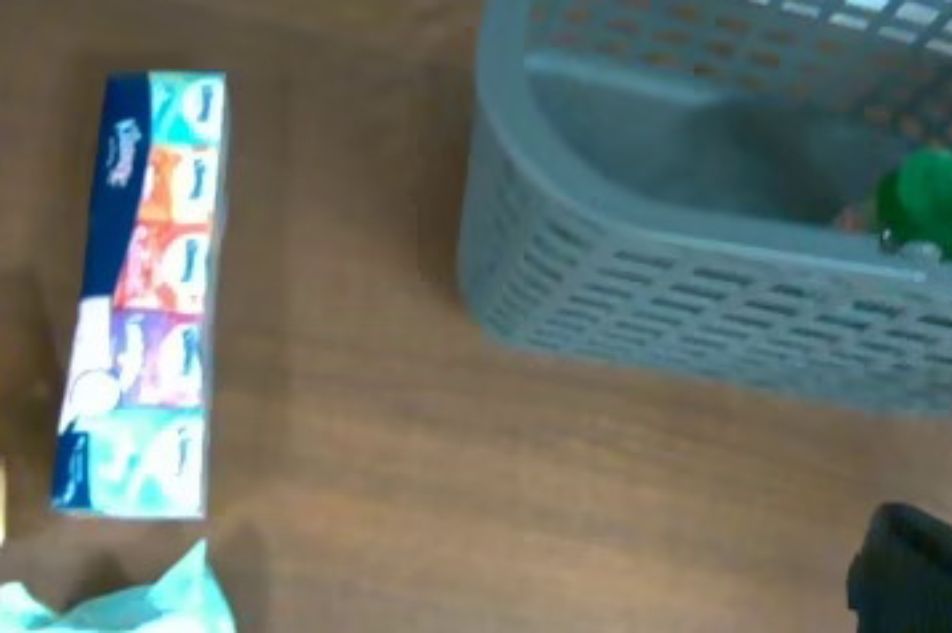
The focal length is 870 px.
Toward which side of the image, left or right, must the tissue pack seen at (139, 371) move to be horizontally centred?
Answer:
right
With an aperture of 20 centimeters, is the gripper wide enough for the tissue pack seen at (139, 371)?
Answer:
yes
